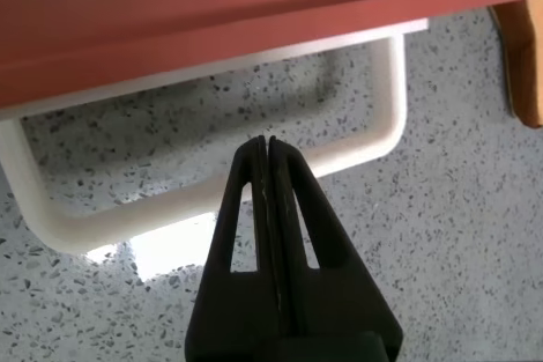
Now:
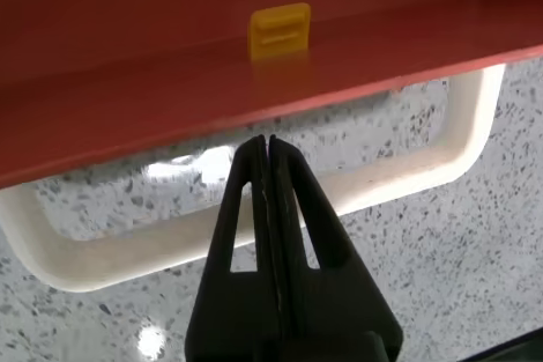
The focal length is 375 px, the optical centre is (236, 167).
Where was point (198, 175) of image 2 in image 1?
hidden
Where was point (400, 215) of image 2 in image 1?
hidden
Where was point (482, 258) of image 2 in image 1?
[445, 348]
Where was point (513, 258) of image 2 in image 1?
[472, 344]
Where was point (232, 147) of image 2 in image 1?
hidden
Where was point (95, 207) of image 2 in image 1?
[138, 353]
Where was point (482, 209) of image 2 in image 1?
[435, 309]
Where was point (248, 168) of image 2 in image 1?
on the gripper
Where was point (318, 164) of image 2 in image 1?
hidden
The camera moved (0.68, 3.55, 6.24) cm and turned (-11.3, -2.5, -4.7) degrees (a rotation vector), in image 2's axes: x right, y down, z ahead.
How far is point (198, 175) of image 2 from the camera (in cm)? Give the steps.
Same point in image 1: hidden, so can't triangulate
Depth: about 14.7 cm
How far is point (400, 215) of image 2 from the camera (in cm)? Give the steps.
Same point in image 1: hidden, so can't triangulate
Depth: about 19.3 cm
